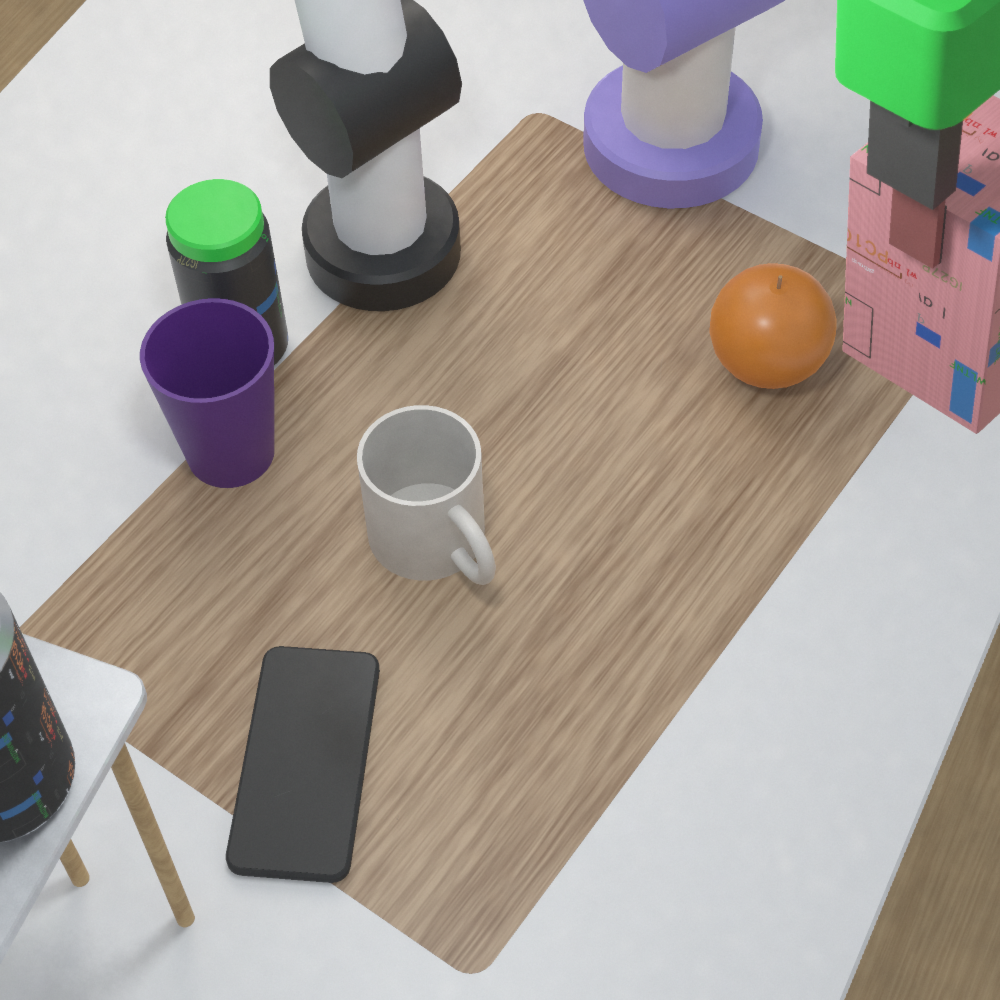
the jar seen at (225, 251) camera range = 111.2cm.
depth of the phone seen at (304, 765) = 104.5cm.
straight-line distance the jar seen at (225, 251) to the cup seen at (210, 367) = 8.1cm.
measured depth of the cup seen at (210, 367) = 115.6cm.
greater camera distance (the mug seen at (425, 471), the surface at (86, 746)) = The mug seen at (425, 471).
